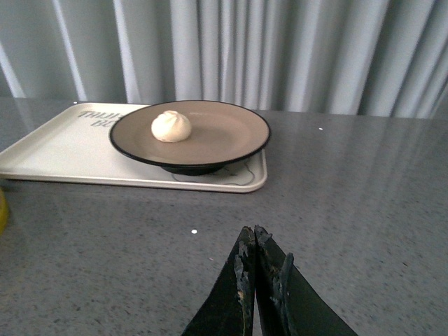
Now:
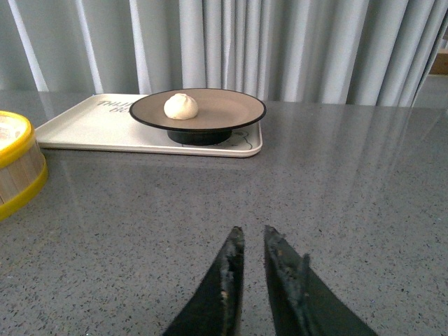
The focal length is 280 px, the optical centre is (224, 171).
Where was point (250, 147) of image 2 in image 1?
[252, 177]
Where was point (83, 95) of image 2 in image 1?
[64, 103]
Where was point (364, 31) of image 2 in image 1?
[381, 33]
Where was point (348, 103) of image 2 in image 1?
[359, 114]
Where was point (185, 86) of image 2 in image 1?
[177, 94]
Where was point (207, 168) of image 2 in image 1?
[201, 209]
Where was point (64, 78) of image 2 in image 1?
[43, 83]
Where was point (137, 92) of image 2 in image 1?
[125, 99]
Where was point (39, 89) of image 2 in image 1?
[14, 95]
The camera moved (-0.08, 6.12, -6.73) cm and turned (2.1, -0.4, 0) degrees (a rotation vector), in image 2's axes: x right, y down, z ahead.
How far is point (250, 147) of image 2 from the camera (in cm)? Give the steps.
Same point in image 1: (252, 177)
Lens distortion: small
With the camera's turn undone = (252, 177) rotated by (-2.1, 0.4, 0) degrees = (254, 187)
Shift in y = 187 − 147 = 40 px
Pixels from centre = 187 − 171 = 16 px
Depth = (focal length × move down − pixels from centre × move ahead) ÷ shift = (280 × 6.12 − 16 × (-6.73)) ÷ 40 = (1713.6 − (-107.68)) ÷ 40 = 1821.28 ÷ 40 = 45.5 cm
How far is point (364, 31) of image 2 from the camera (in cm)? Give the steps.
Same point in image 1: (381, 33)
Lens distortion: small
With the camera's turn undone = (381, 33) rotated by (-2.1, 0.4, 0) degrees = (381, 45)
Shift in x = 381 − 364 = 17 px
Pixels from centre = 381 − 224 = 157 px
Depth = (focal length × move right − pixels from centre × move ahead) ÷ shift = (280 × (-0.08) − 157 × (-6.73)) ÷ 17 = (-22.4 − (-1056.61)) ÷ 17 = 1034.21 ÷ 17 = 60.8 cm
